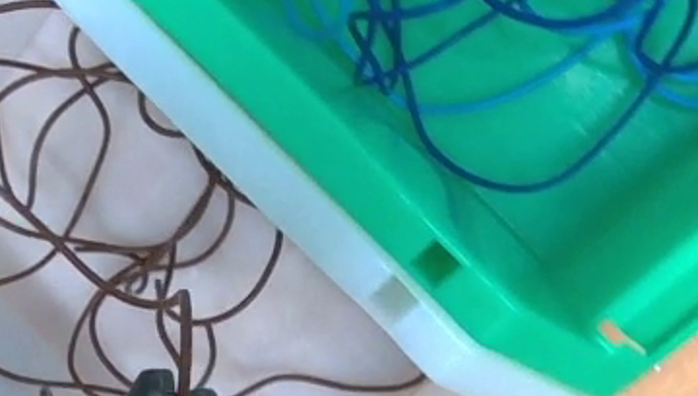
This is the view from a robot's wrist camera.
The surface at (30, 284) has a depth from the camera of 23.3 cm.
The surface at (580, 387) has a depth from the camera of 18.4 cm.
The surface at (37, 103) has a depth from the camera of 22.6 cm.
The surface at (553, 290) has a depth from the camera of 19.4 cm.
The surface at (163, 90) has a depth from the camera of 15.3 cm.
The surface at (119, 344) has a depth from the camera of 24.0 cm.
